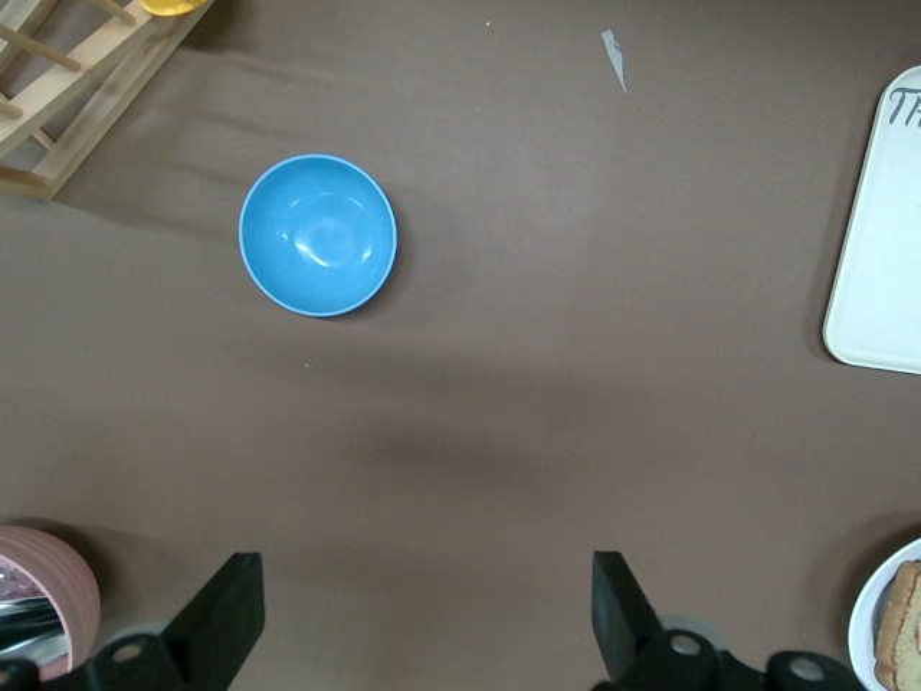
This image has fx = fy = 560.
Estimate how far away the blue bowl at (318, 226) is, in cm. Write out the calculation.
Actual size ≈ 13.7 cm
Opposite edges: (318, 154), (318, 315)
Size in the image = 315 - 154 = 161 px
Distance = focal length * actual size / size in the image = 560 * 13.7 / 161 = 47.7 cm
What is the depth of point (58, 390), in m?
0.55
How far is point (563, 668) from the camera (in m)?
0.58
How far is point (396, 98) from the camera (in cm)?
49.7
